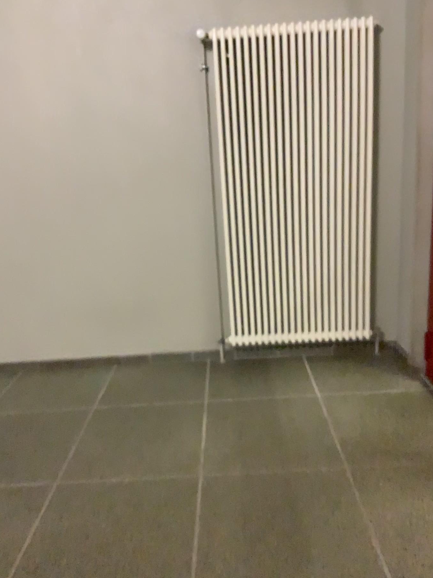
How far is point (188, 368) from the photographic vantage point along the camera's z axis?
11.8 feet

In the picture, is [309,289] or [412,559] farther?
[309,289]

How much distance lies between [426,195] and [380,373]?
1164mm

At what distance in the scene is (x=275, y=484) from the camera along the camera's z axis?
2283 mm

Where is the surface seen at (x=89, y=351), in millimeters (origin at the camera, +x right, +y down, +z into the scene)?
(-912, 453, 3735)

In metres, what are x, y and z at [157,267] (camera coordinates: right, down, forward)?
(-0.41, -0.15, 3.57)

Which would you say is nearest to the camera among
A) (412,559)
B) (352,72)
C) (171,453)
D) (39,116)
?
(412,559)

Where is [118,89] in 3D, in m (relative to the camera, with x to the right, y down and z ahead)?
(-0.61, -1.25, 3.26)

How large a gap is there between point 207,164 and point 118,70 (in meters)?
0.79

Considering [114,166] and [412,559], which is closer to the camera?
[412,559]

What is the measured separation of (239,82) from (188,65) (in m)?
0.35

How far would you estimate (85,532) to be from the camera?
207cm

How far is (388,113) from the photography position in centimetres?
323

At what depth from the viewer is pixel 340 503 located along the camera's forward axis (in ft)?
6.96

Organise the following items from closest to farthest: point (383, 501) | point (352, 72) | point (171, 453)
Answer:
point (383, 501) → point (171, 453) → point (352, 72)

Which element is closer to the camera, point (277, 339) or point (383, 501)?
point (383, 501)

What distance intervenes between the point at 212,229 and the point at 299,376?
44.4 inches

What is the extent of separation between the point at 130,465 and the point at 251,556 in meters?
0.83

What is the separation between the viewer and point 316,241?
3.39m

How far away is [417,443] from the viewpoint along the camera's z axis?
251 cm

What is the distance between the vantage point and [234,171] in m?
3.30

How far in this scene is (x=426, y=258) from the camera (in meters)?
2.90

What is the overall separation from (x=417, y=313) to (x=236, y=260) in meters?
1.17
